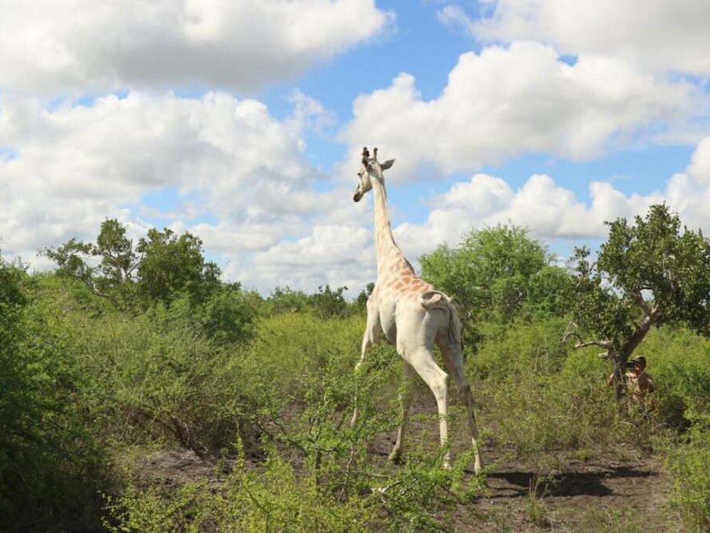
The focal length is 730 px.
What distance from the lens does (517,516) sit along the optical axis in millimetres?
6357

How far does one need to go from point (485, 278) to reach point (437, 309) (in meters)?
8.43

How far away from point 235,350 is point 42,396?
5804mm

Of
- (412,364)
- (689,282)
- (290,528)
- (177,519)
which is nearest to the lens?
(290,528)

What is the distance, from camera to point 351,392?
233 inches

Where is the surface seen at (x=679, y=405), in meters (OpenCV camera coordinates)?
(4.39, 1.88, 9.70)

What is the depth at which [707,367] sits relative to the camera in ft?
32.1

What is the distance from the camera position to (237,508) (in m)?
4.92

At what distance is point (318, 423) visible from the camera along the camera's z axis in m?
5.71

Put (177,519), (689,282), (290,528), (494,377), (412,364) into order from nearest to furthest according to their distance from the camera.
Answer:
(290,528) → (177,519) → (412,364) → (689,282) → (494,377)

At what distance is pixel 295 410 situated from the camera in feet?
33.0

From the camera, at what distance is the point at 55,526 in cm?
524

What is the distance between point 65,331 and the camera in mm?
7869

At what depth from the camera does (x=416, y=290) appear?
7.87m

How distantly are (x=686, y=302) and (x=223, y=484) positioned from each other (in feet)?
20.5

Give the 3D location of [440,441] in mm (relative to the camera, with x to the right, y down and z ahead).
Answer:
(956, 1946, 8128)

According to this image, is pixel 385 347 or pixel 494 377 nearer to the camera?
pixel 385 347

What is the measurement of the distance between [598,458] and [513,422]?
1051 mm

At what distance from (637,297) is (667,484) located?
2.87 m

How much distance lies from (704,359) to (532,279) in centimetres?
581

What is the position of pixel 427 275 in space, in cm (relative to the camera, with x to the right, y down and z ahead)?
(164, 21, 1633)

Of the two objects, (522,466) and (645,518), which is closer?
(645,518)

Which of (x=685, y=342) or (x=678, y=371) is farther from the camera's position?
(x=685, y=342)
